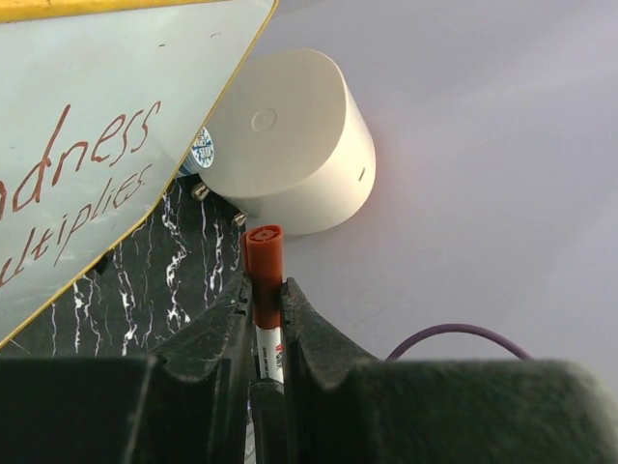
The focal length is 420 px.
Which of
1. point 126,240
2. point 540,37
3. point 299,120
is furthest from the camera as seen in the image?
point 540,37

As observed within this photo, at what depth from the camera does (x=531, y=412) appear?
3.4cm

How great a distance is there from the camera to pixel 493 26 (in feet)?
2.281

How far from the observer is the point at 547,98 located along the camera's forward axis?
26.33 inches

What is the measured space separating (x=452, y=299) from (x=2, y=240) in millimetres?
644

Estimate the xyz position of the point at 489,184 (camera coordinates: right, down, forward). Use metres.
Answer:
(0.283, -0.076, 0.687)

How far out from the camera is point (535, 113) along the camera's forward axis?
0.673 m

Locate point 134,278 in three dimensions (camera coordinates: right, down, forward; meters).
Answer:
(-0.204, 0.055, 0.472)

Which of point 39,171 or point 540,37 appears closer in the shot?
point 39,171

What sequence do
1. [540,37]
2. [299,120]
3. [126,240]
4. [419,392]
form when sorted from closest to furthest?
[419,392] → [126,240] → [299,120] → [540,37]

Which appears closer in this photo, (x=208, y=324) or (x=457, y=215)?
(x=208, y=324)

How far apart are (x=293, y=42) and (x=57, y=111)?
72.7 centimetres

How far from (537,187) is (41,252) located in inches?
26.40

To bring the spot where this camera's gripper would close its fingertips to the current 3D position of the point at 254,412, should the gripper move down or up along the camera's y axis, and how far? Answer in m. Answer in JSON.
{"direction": "down", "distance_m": 0.055}

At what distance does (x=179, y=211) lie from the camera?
57.4 cm

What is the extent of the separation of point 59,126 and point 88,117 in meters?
0.019

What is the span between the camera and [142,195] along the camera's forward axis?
374 mm

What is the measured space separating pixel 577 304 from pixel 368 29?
56.0 centimetres

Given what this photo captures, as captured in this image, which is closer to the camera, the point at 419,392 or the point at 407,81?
the point at 419,392

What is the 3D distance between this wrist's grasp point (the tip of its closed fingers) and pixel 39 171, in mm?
111

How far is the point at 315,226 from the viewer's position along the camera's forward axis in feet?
2.127

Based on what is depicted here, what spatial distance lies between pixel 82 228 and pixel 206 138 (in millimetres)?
284

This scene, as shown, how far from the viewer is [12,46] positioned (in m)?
0.107

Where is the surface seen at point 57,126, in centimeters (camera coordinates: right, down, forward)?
(-10.0, -4.2, 15.7)

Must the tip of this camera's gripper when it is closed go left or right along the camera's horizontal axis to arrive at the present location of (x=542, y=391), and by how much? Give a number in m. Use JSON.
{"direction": "right", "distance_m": 0.035}

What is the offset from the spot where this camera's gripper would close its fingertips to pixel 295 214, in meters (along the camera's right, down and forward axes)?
(-0.004, -0.045, 0.456)

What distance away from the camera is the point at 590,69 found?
2.136 ft
